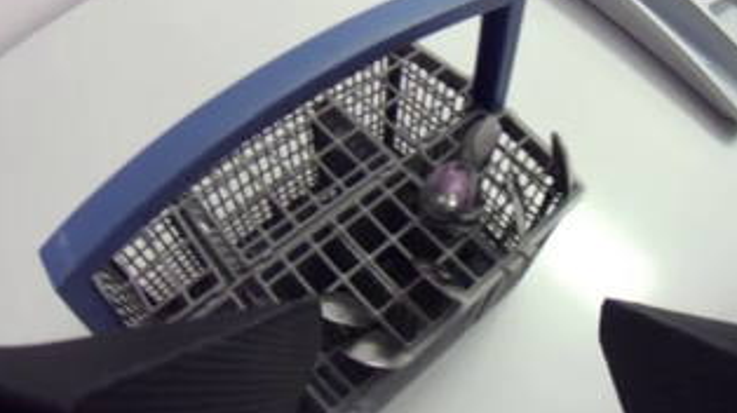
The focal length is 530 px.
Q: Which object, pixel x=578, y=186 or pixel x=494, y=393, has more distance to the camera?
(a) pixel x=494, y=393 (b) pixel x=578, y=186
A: (a) pixel x=494, y=393
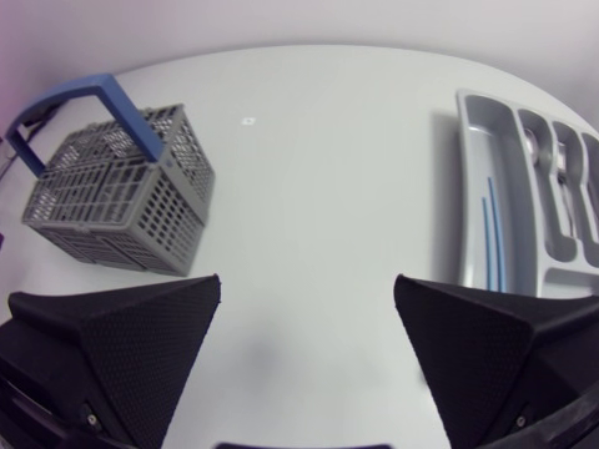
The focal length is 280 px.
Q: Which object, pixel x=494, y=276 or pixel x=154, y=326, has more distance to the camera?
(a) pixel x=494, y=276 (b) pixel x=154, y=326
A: (a) pixel x=494, y=276
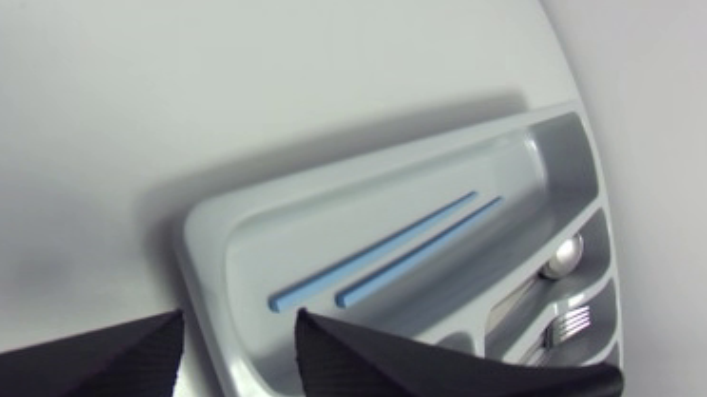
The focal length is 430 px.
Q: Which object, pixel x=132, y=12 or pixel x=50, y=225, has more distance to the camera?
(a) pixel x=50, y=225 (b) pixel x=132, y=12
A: (b) pixel x=132, y=12
